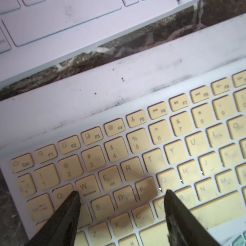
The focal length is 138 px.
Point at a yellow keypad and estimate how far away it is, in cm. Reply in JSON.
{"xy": [204, 138], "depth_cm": 10.0}
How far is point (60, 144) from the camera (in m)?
0.093
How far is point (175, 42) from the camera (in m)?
0.099
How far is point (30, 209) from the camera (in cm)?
9.3
